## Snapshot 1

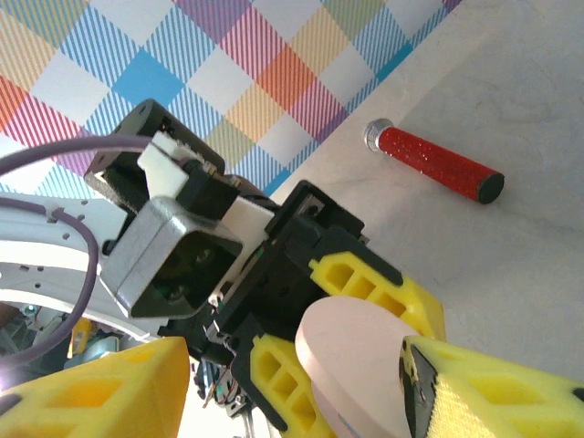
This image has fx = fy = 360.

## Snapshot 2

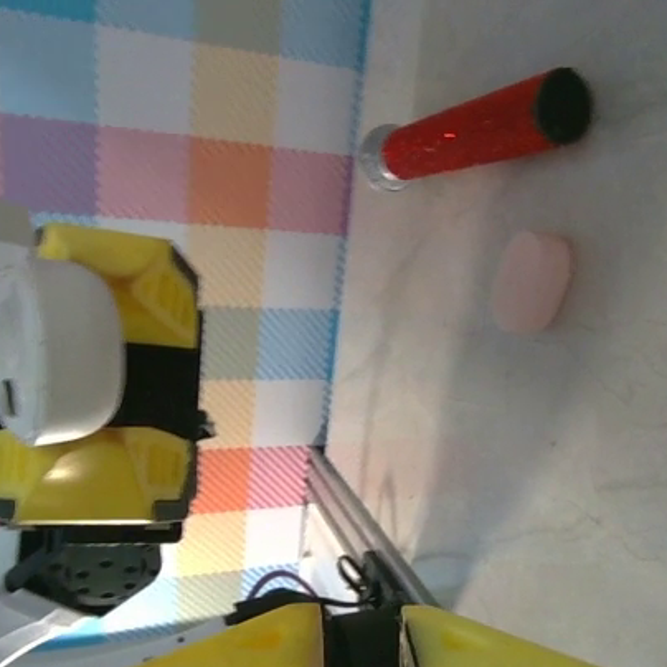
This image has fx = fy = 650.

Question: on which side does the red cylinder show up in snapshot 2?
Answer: Right.

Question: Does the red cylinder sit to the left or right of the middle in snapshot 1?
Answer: Right.

